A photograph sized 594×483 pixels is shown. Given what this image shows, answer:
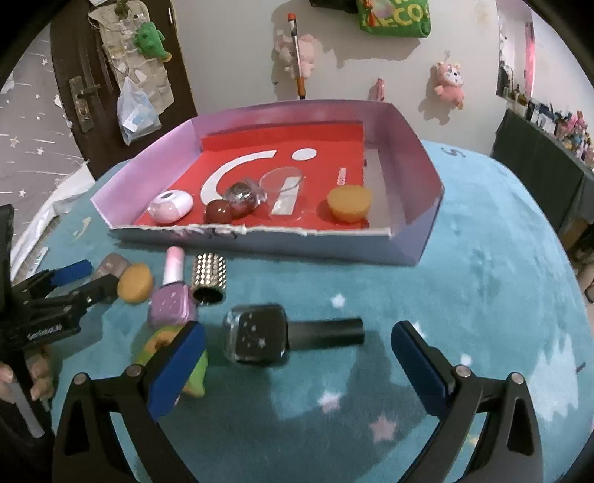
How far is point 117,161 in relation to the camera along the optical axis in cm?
67.4

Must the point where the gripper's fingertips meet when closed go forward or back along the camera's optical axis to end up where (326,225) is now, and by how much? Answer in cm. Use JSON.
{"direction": "forward", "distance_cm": 5.6}

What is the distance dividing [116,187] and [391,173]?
326 mm

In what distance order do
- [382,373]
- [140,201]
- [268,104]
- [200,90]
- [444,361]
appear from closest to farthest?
[444,361] → [382,373] → [140,201] → [268,104] → [200,90]

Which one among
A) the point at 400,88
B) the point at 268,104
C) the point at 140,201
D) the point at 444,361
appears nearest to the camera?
the point at 444,361

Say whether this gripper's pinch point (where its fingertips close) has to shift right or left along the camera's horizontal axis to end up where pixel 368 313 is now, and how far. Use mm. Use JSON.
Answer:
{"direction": "right", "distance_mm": 43}

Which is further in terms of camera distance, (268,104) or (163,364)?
(268,104)

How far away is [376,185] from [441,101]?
3.748 ft

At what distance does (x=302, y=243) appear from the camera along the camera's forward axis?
147 millimetres

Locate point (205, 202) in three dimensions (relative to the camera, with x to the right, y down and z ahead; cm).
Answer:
(-10.2, -6.1, 23.3)

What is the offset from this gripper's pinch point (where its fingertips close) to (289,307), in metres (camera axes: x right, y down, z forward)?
(-0.007, -0.004, 0.016)

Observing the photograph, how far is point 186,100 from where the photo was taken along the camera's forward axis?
98.7cm

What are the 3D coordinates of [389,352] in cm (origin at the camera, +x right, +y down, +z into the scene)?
(5.4, 5.5, 11.7)

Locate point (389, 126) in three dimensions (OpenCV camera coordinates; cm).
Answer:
(12.0, -17.2, 24.4)

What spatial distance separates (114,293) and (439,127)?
4.643 feet

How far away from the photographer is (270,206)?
0.700 feet

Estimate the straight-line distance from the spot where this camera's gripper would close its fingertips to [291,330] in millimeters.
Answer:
13

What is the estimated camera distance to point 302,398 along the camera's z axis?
0.107m

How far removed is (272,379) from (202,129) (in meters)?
0.370

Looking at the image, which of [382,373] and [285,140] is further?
[285,140]

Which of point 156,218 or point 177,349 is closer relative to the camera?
point 177,349

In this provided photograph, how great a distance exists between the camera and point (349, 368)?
0.378 ft

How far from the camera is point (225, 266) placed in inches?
6.83

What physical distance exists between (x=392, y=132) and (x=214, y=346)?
0.967ft

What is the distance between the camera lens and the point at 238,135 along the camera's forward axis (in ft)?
0.988

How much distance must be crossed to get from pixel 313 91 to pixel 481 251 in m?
1.168

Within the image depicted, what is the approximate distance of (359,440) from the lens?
8.7cm
